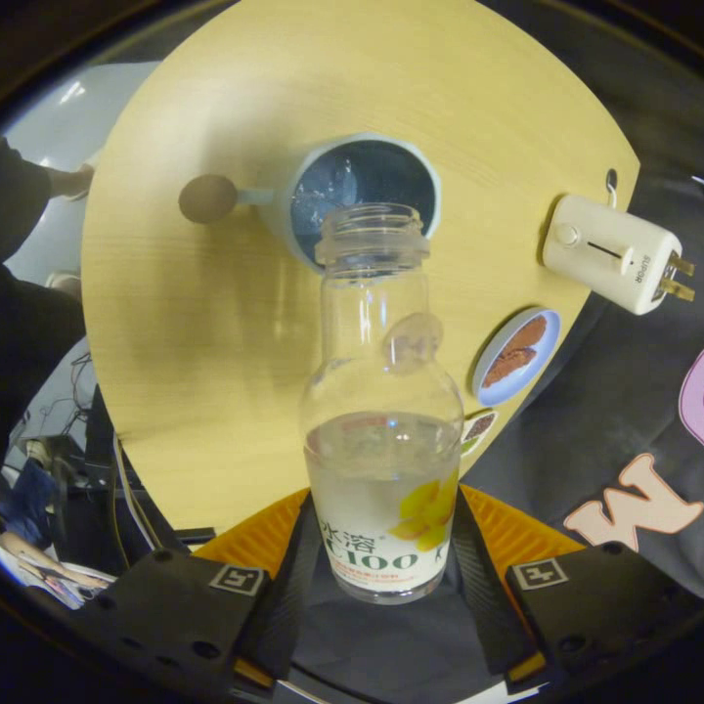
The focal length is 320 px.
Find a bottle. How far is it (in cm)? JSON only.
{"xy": [379, 409], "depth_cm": 9.7}
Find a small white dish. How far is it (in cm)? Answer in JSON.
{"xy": [510, 384], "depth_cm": 55.9}
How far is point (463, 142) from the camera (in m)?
0.226
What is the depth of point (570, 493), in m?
0.702
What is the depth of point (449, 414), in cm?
10.4
